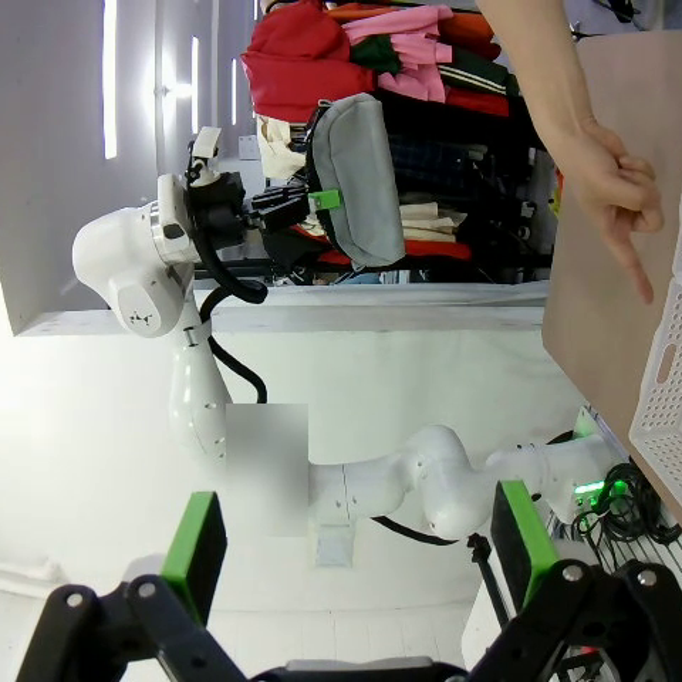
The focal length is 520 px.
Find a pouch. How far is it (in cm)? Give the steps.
Pixel: (364, 179)
Endpoints: (322, 190), (393, 176)
Apparent size = √((393 − 322)² + (190 − 176)²) = 72 px
Actual size ≈ 8.7 cm
Depth = focal length × actual size ÷ apparent size = 520 × 8.7 ÷ 72 = 62.8 cm
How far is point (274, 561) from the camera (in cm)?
239.1
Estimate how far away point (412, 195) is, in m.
1.804
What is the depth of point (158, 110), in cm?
361.3
